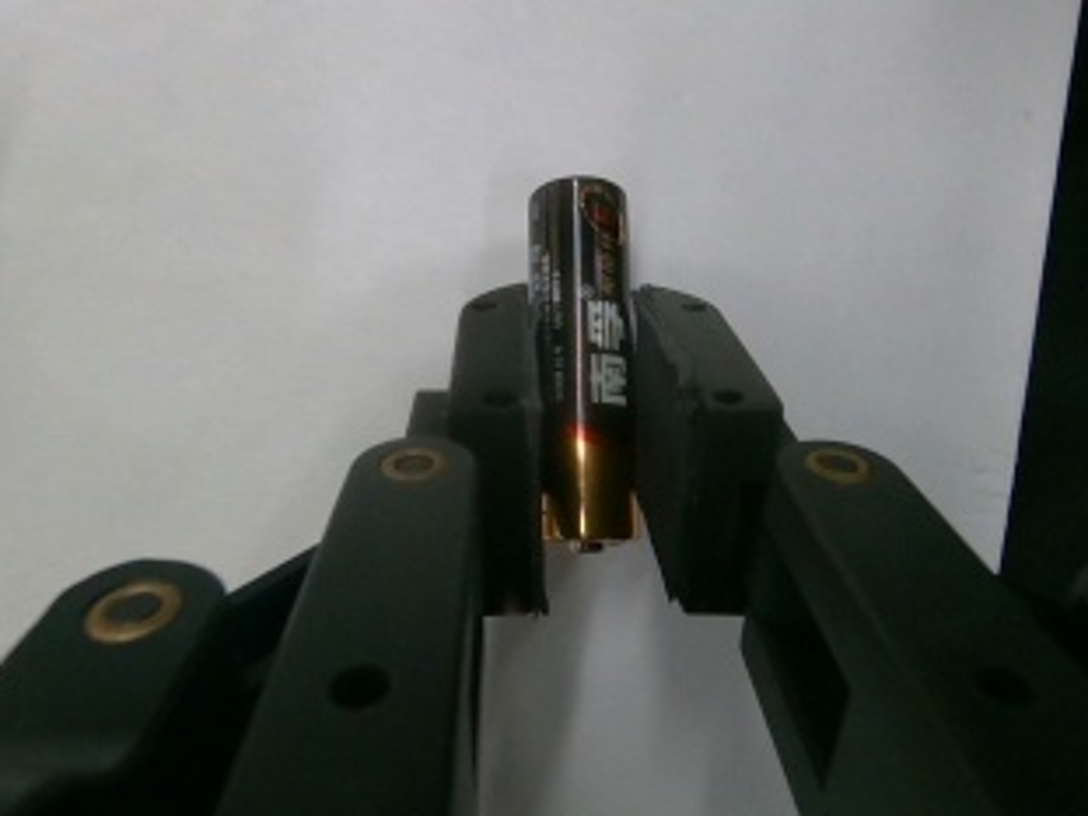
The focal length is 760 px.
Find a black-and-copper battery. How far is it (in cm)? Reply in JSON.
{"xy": [578, 204], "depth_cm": 10.3}
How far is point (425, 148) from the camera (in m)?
0.122
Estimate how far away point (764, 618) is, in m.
0.079
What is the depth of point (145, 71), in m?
0.121
